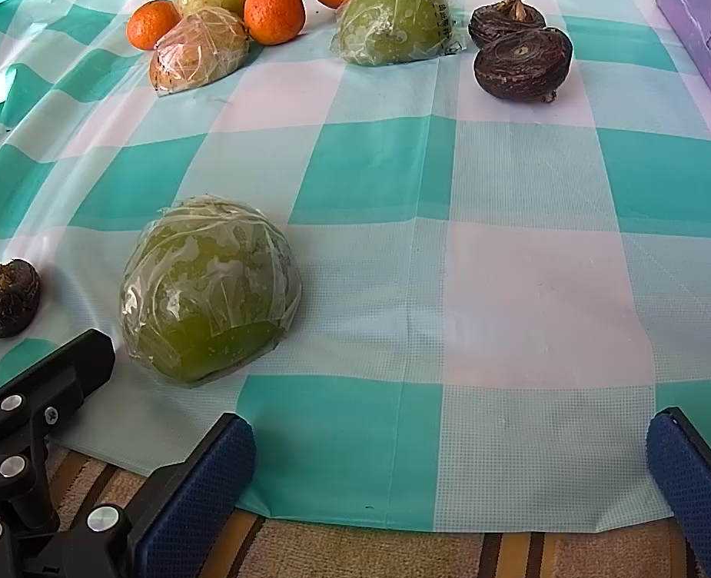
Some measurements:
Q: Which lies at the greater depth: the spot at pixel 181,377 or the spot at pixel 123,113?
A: The spot at pixel 123,113
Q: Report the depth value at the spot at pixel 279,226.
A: Roughly 0.165 m
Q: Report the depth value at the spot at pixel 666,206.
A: Roughly 0.138 m
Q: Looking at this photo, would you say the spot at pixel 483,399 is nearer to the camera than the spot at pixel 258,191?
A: Yes
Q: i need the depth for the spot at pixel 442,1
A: Roughly 0.195 m
